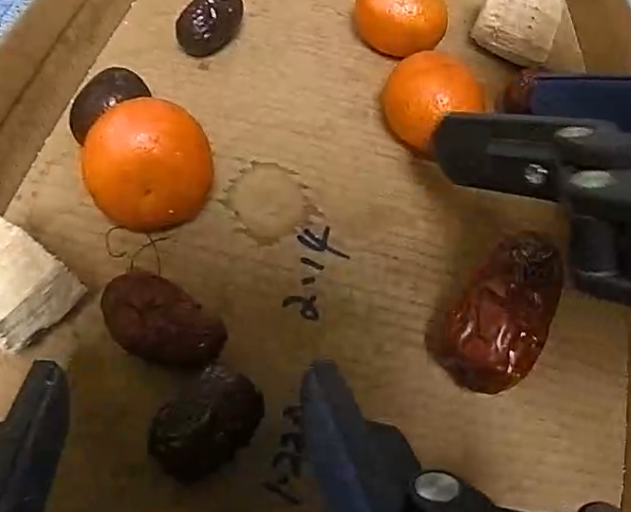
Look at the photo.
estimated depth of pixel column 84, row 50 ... 18 cm
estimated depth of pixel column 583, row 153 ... 10 cm
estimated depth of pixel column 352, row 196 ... 17 cm
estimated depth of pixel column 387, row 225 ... 17 cm
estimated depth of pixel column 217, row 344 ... 13 cm
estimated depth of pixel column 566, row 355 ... 16 cm
